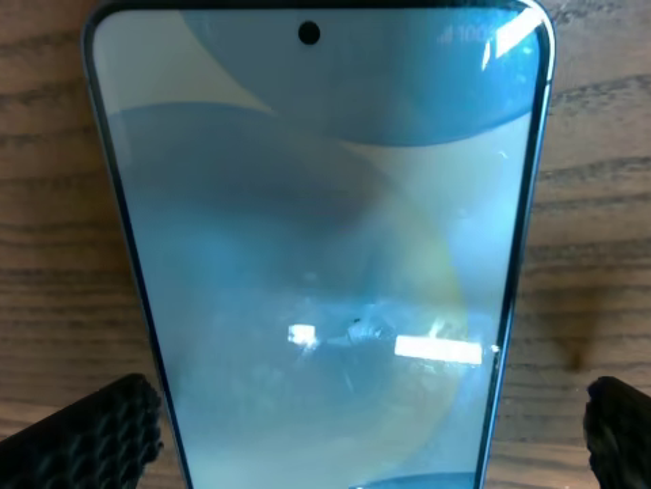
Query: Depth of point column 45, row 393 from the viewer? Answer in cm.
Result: Around 11.7 cm.
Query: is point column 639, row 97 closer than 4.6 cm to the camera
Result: No.
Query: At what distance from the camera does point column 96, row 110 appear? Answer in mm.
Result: It's 74 mm away.
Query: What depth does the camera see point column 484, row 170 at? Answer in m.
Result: Its depth is about 0.070 m.
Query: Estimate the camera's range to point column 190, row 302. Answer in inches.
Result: Around 3.4 in.
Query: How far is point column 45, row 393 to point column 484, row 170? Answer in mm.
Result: Approximately 119 mm.
